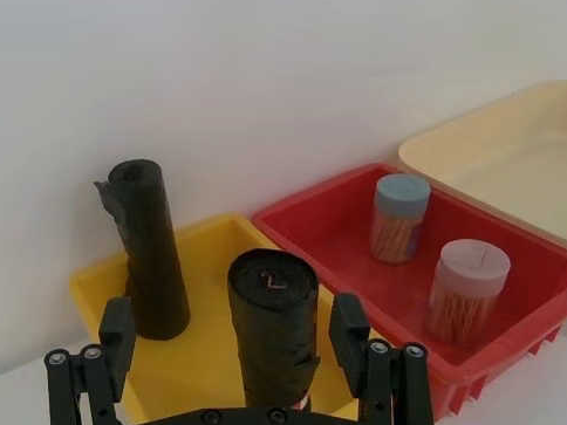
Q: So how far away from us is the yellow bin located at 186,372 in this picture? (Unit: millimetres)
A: 403
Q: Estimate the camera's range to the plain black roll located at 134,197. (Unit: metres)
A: 0.340
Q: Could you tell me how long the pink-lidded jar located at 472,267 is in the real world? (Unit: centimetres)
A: 8.9
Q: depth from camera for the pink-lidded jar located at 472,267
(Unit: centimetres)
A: 35.0
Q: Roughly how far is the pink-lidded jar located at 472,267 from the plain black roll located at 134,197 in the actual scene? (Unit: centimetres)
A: 26.2
